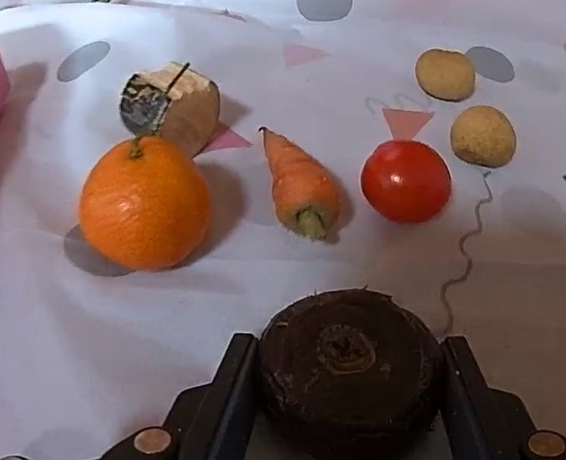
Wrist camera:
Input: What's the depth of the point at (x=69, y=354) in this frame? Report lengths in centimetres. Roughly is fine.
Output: 13
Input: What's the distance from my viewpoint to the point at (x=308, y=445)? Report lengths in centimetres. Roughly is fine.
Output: 10
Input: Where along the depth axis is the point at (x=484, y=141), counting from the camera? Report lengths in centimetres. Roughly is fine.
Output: 18
